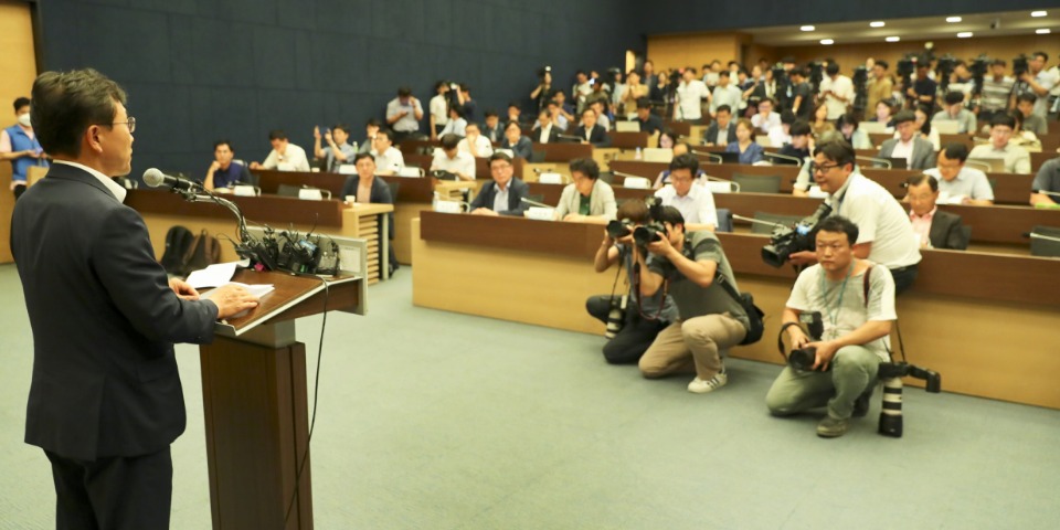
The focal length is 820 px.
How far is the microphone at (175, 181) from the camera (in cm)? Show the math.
Edge pixels: (142, 179), (201, 185)
True size parallel to the image plane ≈ 13.3 cm
Size in pixels = sqrt((201 - 142)^2 + (185 - 179)^2) = 59 px
Distance = focal length * true size / size in pixels = 820 * 13.3 / 59 = 184.8 cm
